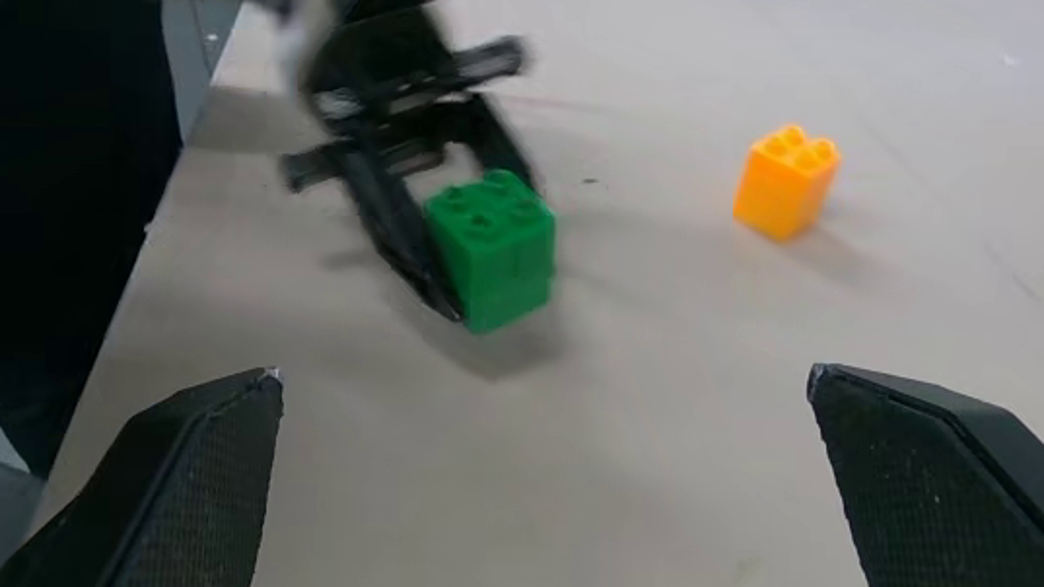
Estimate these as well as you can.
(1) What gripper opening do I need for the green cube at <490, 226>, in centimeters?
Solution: approx. 4.0 centimeters
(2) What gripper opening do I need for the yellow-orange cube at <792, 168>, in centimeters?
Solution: approx. 3.9 centimeters
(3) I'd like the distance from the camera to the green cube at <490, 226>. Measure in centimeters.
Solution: approx. 26.1 centimeters
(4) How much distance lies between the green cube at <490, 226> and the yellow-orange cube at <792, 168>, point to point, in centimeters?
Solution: approx. 15.8 centimeters
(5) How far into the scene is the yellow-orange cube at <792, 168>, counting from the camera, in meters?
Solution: approx. 0.338 meters
